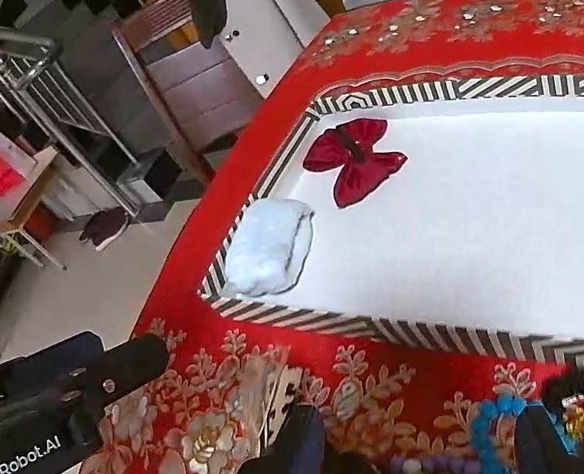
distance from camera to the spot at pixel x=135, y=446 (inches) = 13
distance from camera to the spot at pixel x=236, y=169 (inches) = 21
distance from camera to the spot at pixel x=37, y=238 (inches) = 115
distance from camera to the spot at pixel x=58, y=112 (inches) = 83
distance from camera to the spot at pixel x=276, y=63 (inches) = 38
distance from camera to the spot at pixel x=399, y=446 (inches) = 9
